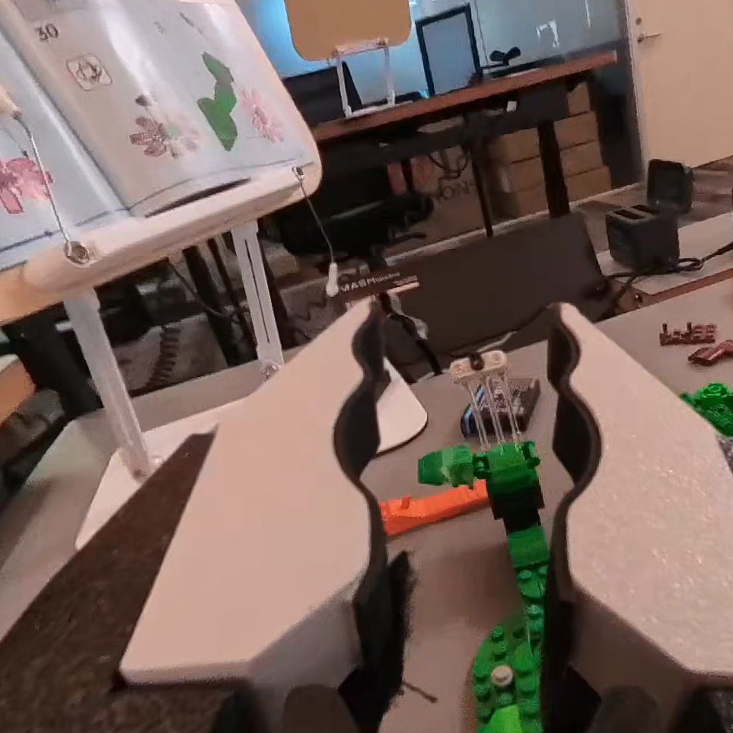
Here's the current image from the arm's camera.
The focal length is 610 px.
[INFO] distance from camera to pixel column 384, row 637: 24cm
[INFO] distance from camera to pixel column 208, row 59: 45cm
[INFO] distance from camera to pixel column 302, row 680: 7cm
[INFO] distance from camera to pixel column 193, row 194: 38cm
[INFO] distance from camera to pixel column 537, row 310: 57cm
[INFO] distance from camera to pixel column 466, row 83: 237cm
